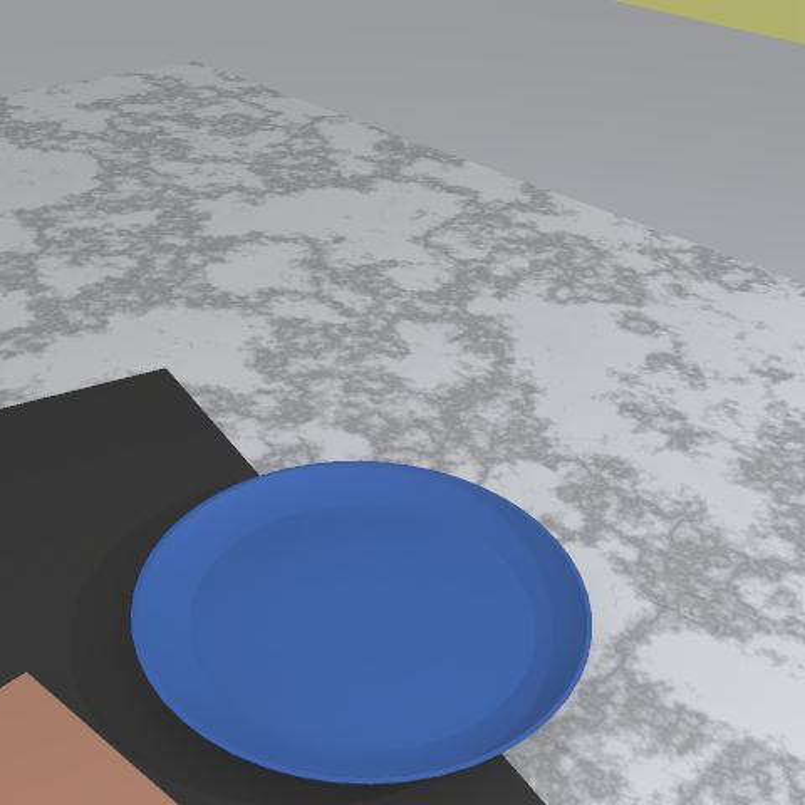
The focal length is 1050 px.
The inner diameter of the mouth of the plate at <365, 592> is 17cm.
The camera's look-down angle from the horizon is 32 degrees.
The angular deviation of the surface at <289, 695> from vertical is 90 degrees.
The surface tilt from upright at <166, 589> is 67 degrees.
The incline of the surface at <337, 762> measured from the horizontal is 21 degrees.
